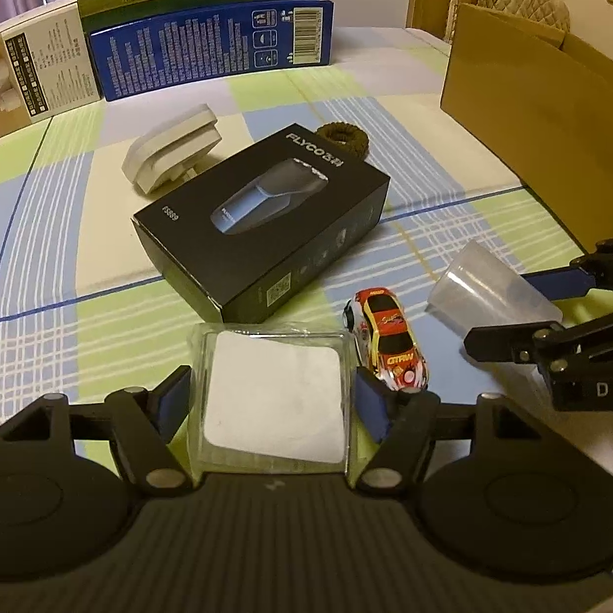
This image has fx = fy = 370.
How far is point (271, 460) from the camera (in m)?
0.110
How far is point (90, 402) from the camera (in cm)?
16.9
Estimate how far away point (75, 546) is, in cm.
3.9
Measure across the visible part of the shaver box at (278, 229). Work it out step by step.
Physical size ≈ 8.5 cm
Endpoints: (222, 161), (316, 275)
Apparent size = √((316 - 222)² + (275 - 161)²) = 148 px
